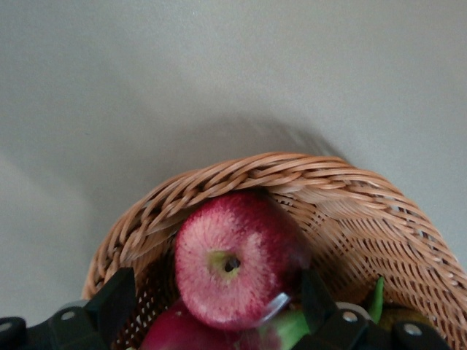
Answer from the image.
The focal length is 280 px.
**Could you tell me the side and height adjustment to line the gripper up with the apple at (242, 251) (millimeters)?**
Right: 14mm, up: 29mm.

